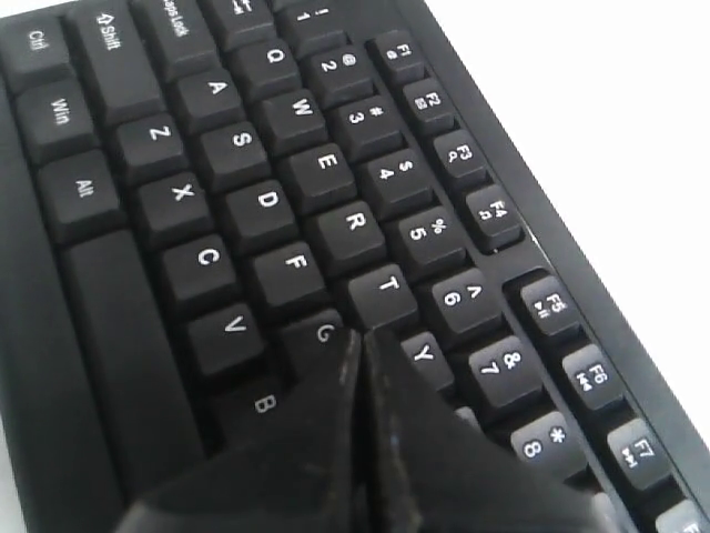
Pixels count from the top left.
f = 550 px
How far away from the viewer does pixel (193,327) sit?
12.4 centimeters
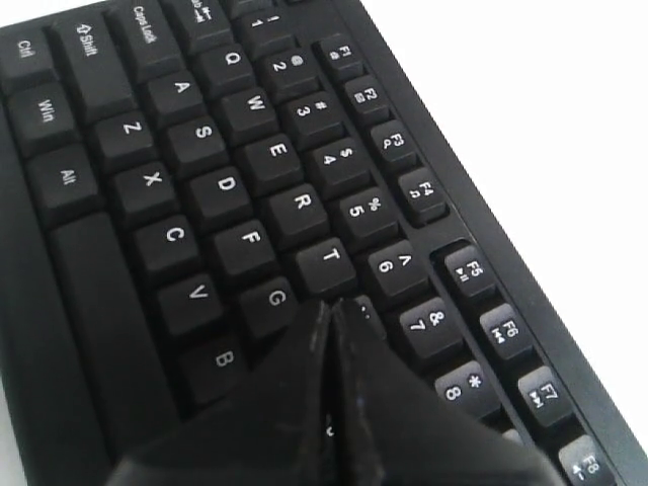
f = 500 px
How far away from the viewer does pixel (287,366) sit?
8.4 centimeters
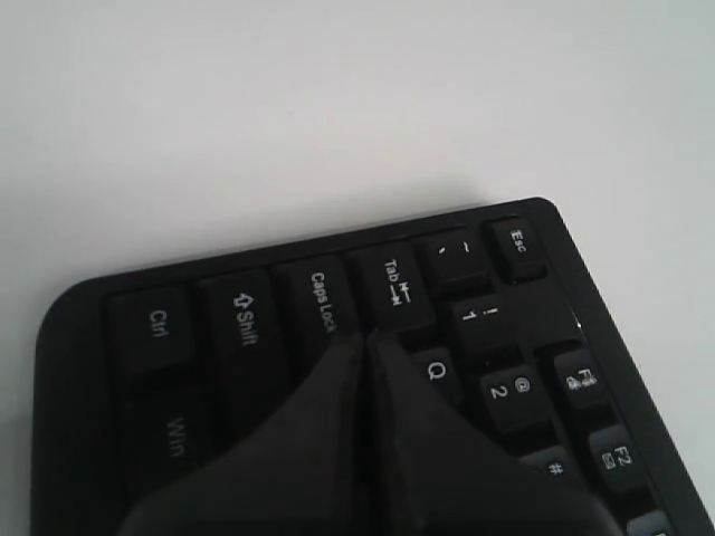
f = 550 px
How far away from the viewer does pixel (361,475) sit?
10.8 centimeters
